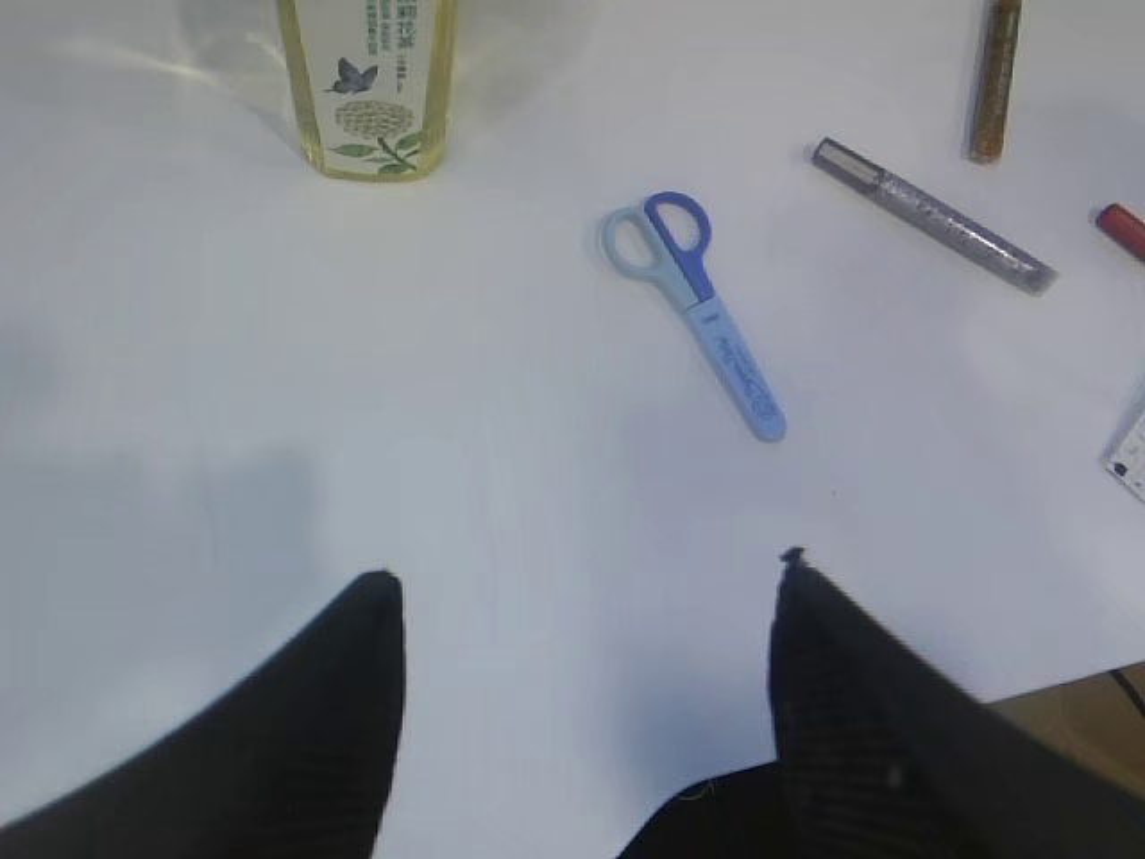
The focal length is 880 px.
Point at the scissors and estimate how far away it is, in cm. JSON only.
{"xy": [673, 269], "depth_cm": 39.0}
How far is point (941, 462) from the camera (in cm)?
39.7
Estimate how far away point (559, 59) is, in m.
0.413
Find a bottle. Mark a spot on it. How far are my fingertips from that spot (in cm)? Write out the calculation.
Where the fingertips would meet: pixel (589, 632), depth ≈ 12.0 cm
Bottle: pixel (367, 61), depth ≈ 29.7 cm
Ahead = object depth − fingertip depth = 29.7 − 12.0 = 17.7 cm
Right of the fingertips ≈ -7.1 cm
Down from the fingertips ≈ -14.5 cm
Distance = √(ahead² + right² + down²) = √(17.7² + (-7.1)² + (-14.5)²) = 24.0 cm
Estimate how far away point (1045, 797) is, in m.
0.069
